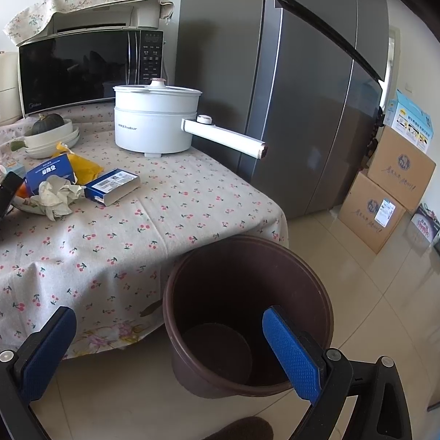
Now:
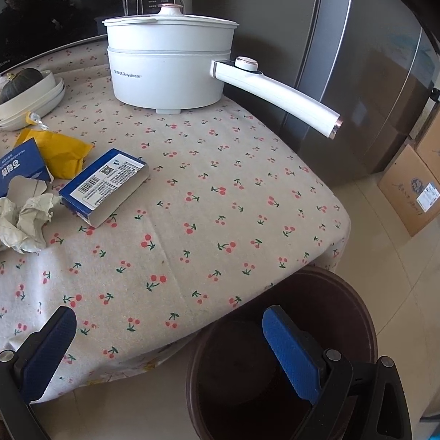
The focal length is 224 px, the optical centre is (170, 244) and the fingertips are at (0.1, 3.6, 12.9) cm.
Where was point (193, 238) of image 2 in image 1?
[166, 212]
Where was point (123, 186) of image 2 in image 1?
[125, 184]
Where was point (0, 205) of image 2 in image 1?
[44, 185]
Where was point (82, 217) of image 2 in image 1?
[98, 199]
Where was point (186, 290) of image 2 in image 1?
[162, 232]
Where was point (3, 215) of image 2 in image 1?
[47, 189]
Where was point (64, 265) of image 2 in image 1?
[84, 221]
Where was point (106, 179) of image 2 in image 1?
[114, 181]
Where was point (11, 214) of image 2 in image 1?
[51, 190]
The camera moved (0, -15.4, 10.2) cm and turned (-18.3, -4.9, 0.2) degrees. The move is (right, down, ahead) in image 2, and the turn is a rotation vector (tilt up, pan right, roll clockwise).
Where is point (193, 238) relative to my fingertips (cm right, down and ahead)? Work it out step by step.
Same point in image 1: (166, 212)
Lens distortion: small
Without the rotation = (166, 212) rotated by (18.3, 4.9, -0.2) degrees = (186, 132)
Shift in y = 132 − 238 = -106 px
Pixels from centre = 132 − 244 = -112 px
Depth = (focal length × move down − pixels from centre × move ahead) / shift = (224 × (-15.4) − (-112) × 10.2) / (-106) = (-3449.6 − (-1142.4)) / (-106) = -2307.2 / (-106) = 21.8 cm
Right of the camera = (x − centre x) × depth / focal length = (193 − 170) × 21.8 / 224 = 2.2 cm
Down from the camera = (y − centre y) × depth / focal length = (238 − 244) × 21.8 / 224 = -0.6 cm
Offset = (right, down, depth) − fingertips = (2.2, -0.6, 21.8) − (0.1, 3.6, 12.9) = (2.1, -4.2, 8.9) cm
Between the fingers? no
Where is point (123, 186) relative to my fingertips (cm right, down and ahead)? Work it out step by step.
Same point in image 1: (125, 184)
Lens distortion: small
Without the rotation = (125, 184) rotated by (18.3, 4.9, -0.2) degrees = (139, 99)
Shift in y = 99 − 186 = -87 px
Pixels from centre = 99 − 244 = -145 px
Depth = (focal length × move down − pixels from centre × move ahead) / shift = (224 × (-15.4) − (-145) × 10.2) / (-87) = (-3449.6 − (-1479)) / (-87) = -1970.6 / (-87) = 22.7 cm
Right of the camera ≈ -5.0 cm
Down from the camera ≈ -6.1 cm
Offset = (right, down, depth) − fingertips = (-5.0, -6.1, 22.7) − (0.1, 3.6, 12.9) = (-5.1, -9.7, 9.8) cm
Between the fingers? no
